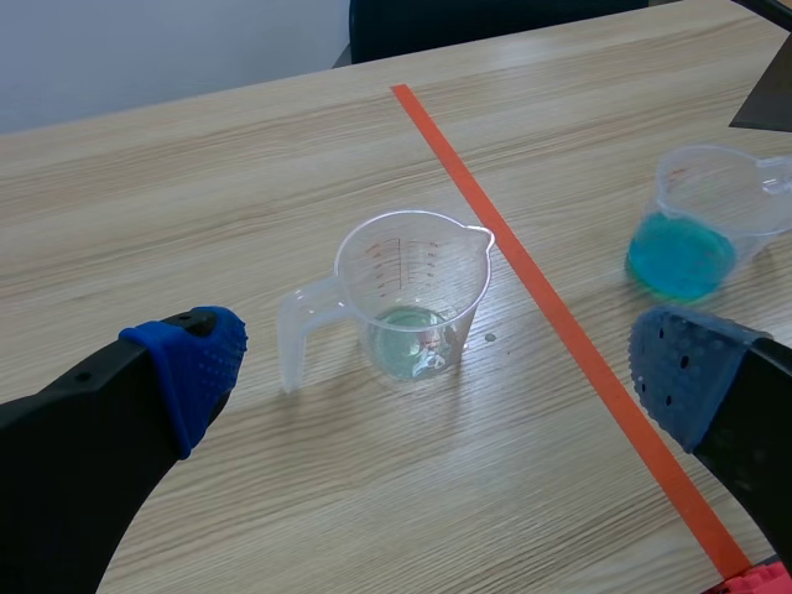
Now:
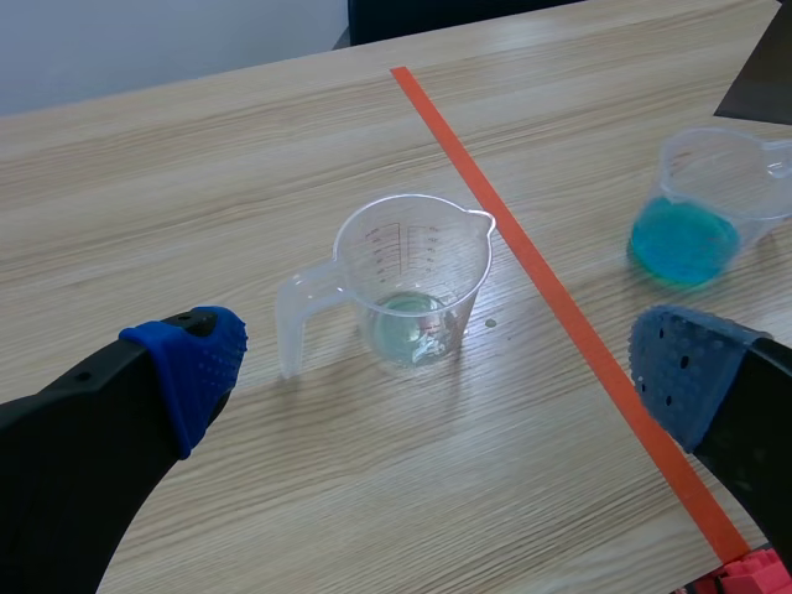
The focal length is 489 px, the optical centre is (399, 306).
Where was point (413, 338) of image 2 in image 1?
[414, 352]
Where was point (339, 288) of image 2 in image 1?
[340, 303]
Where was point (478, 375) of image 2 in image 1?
[478, 389]
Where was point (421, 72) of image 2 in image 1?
[421, 89]
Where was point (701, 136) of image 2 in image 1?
[696, 153]
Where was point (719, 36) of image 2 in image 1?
[714, 54]
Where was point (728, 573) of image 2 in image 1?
[729, 589]
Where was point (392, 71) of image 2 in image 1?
[393, 88]
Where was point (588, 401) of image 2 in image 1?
[587, 415]
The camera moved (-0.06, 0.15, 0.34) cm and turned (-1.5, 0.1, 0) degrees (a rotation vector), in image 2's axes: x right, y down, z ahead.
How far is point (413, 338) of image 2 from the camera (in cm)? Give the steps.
Match in image 1: (414, 352)
Lens distortion: small
Without the rotation = (414, 352) rotated by (1.5, -0.1, 0) degrees = (413, 339)
Disparity in y = 339 − 338 = 1 px, too small to triangulate
Depth by eye ≈ 30.8 cm
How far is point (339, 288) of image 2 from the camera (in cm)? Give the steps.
Match in image 1: (340, 303)
Lens distortion: small
Without the rotation = (340, 303) rotated by (1.5, -0.1, 0) degrees = (339, 290)
Disparity in y = 290 − 288 = 2 px, too small to triangulate
Depth by eye ≈ 29.4 cm
